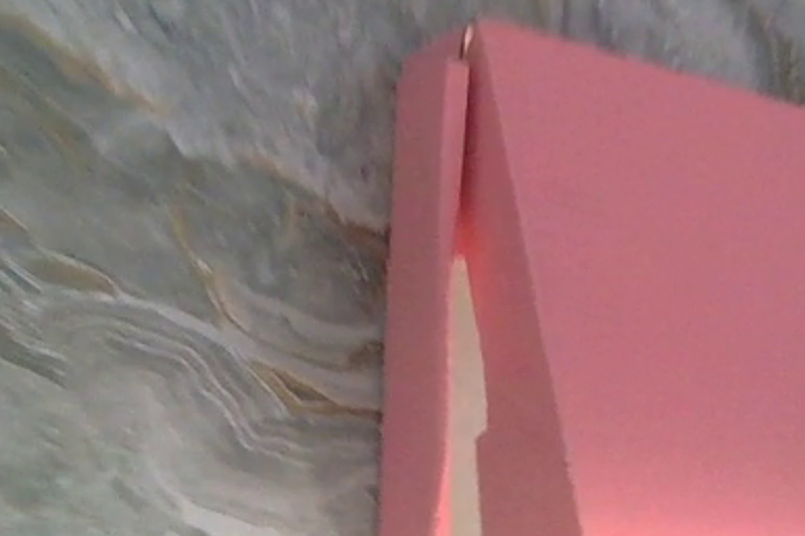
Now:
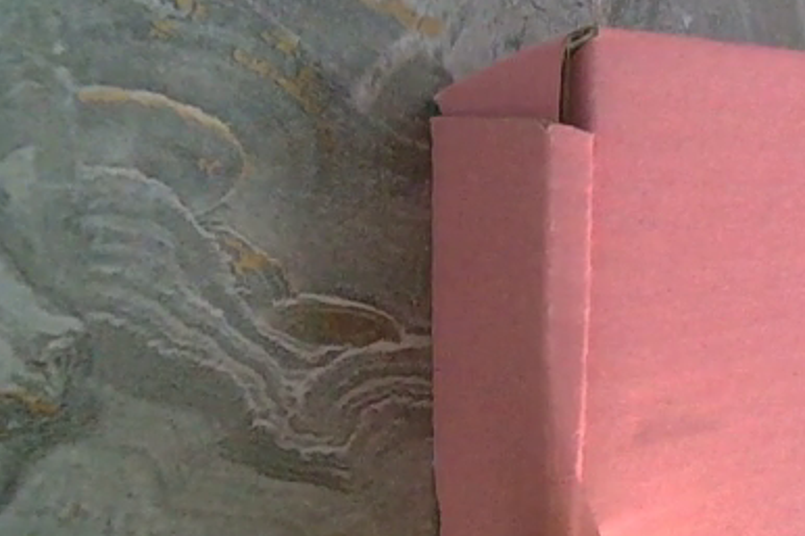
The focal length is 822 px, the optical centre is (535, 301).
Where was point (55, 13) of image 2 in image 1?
out of view
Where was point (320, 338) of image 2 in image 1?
[56, 279]
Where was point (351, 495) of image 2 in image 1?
[68, 386]
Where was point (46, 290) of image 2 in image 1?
out of view
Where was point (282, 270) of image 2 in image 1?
[34, 232]
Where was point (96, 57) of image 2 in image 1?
out of view
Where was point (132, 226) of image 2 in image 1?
out of view
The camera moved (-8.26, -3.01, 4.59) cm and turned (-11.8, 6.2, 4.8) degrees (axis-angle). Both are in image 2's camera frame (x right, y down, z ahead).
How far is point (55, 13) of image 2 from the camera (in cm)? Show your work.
Same point in image 1: out of view, so can't triangulate
Depth by eye ~ 6.8 cm
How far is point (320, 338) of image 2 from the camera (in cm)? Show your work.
Same point in image 1: (56, 279)
Lens distortion: small
Corrected for the turn = (56, 279) rotated by (11.8, -6.2, -4.8) degrees = (-93, 147)
Shift in x = -93 - 320 = -413 px
Pixels from centre = -93 - 535 = -628 px
Depth = (focal length * move right - pixels from centre * move ahead) / shift = (822 * (-8.26) - (-628) * 4.59) / (-413) = (-6789.72 - (-2882.52)) / (-413) = -3907.2 / (-413) = 9.5 cm
